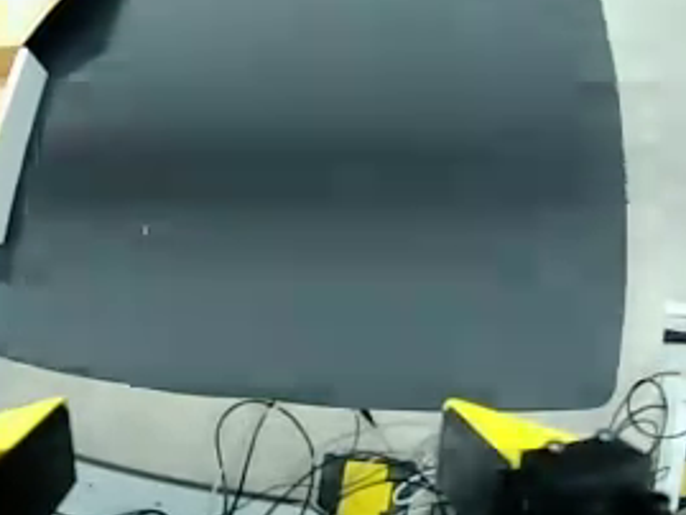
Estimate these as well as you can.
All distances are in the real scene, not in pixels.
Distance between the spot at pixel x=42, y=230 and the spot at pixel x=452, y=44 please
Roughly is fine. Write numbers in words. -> Thirty-three centimetres
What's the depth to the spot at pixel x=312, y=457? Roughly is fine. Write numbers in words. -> One hundred four centimetres
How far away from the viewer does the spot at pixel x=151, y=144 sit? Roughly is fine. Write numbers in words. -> Thirty-five centimetres
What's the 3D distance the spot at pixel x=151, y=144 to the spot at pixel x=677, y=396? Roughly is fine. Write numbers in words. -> One hundred thirty-one centimetres
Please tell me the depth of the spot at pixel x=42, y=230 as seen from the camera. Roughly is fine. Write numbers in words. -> Thirty-four centimetres
